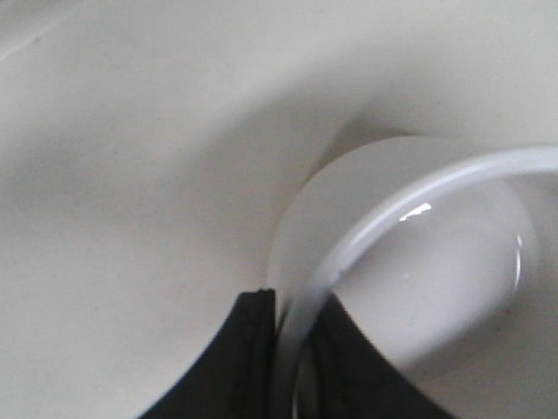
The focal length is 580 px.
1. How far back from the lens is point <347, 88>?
about 18.8 cm
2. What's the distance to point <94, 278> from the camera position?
about 18.0 cm
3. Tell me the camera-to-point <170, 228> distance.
about 18.3 cm
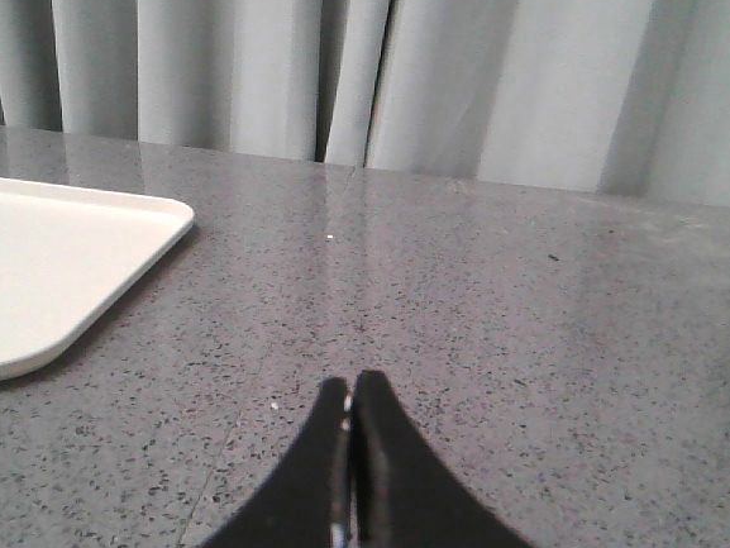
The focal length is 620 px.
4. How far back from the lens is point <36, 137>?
about 61.7 cm
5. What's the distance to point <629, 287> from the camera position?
about 41.9 cm
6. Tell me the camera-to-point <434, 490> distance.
about 7.6 cm
